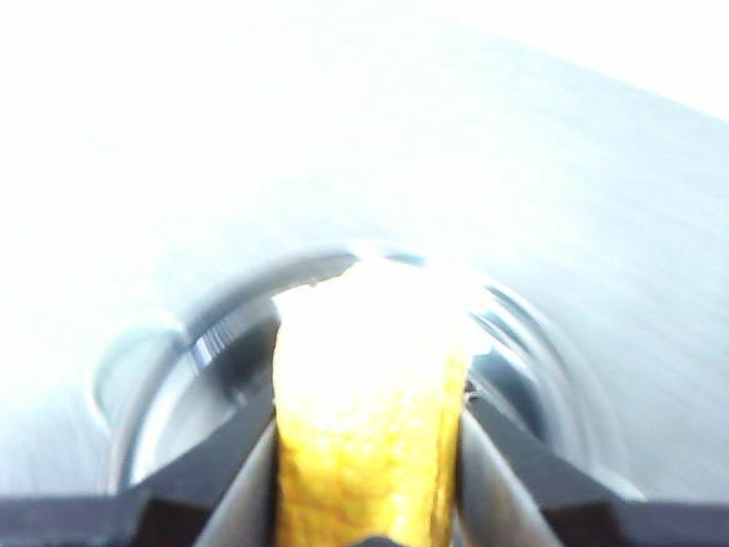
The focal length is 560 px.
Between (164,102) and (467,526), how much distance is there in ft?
2.030

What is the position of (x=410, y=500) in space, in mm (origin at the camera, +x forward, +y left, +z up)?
(94, -8, -38)

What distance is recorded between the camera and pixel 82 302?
19.05 inches

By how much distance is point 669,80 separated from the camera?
56.3cm

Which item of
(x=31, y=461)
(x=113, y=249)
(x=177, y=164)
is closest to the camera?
(x=31, y=461)

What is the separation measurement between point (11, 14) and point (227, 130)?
16.42 inches

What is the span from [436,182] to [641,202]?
179 mm

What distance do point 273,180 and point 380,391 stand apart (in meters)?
0.470

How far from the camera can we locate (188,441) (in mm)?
306

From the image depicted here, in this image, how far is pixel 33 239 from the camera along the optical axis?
527 mm

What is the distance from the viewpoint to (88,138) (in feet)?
1.972

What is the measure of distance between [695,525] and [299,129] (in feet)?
1.847

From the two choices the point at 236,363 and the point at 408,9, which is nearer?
the point at 236,363

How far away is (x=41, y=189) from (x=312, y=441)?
0.569 m

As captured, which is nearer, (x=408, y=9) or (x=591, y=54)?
(x=591, y=54)

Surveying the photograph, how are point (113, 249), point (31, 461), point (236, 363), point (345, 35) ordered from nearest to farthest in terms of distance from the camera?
point (236, 363) → point (31, 461) → point (113, 249) → point (345, 35)

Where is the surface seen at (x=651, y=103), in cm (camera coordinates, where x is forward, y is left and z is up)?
(55.5, -28.1, 16.6)

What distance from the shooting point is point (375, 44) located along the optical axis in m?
0.651

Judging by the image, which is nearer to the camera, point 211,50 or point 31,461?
point 31,461

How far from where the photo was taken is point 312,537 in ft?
0.315

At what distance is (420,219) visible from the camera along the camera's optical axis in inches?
19.86

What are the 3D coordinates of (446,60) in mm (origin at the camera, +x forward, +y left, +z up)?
(622, -90, 233)

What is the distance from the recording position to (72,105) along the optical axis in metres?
0.635
